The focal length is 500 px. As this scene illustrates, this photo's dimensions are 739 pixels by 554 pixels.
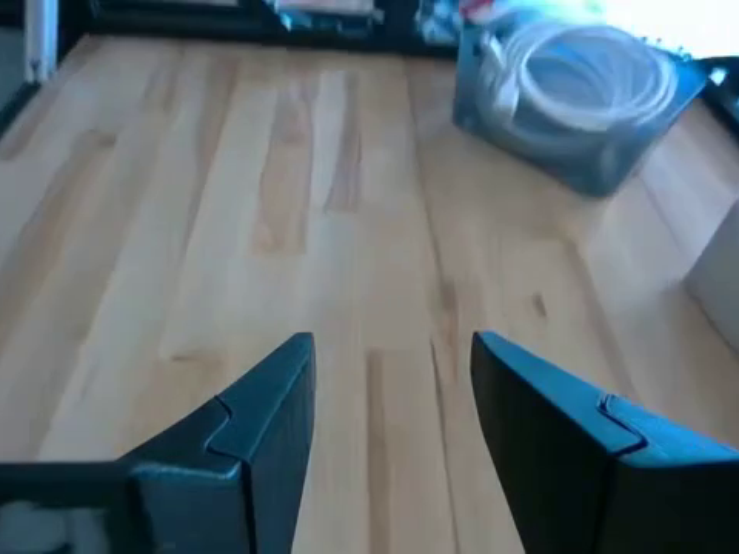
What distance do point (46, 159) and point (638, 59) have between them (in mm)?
526

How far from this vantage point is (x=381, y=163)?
0.454 meters

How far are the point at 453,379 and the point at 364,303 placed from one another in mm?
79

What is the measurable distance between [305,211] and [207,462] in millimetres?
355

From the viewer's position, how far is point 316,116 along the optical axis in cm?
49.6

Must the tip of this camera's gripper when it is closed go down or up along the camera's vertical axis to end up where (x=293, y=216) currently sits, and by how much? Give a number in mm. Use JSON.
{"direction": "up", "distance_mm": 67}

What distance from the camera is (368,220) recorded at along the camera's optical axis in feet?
1.317

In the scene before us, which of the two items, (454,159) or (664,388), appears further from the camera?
(454,159)

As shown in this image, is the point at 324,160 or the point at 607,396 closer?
the point at 607,396

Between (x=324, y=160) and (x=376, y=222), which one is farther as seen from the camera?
(x=324, y=160)

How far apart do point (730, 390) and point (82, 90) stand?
604 millimetres

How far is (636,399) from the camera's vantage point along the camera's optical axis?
12.52 inches

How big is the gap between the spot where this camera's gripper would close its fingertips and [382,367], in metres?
0.209

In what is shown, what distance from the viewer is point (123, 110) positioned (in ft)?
1.544

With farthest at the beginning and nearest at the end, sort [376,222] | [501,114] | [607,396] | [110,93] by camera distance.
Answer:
[110,93]
[501,114]
[376,222]
[607,396]

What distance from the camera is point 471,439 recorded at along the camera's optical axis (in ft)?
0.950

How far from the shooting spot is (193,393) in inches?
11.39

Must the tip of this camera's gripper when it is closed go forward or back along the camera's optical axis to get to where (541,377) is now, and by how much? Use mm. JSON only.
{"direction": "back", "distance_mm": 28}

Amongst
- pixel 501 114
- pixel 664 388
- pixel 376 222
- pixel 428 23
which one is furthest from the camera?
pixel 428 23

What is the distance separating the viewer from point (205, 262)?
0.356 m

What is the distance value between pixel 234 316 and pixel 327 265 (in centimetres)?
7.7

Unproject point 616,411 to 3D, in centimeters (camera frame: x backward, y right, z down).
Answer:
(-7.0, 3.5, 1.9)

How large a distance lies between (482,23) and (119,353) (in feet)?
1.474

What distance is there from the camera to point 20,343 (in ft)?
0.976

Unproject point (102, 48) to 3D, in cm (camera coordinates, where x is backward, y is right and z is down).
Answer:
(-54.5, -29.9, -25.6)

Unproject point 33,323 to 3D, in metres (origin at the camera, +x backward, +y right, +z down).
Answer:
(-0.307, -0.212, 0.030)

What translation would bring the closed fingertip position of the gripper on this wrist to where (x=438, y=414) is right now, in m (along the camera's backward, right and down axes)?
(-0.188, 0.033, 0.064)
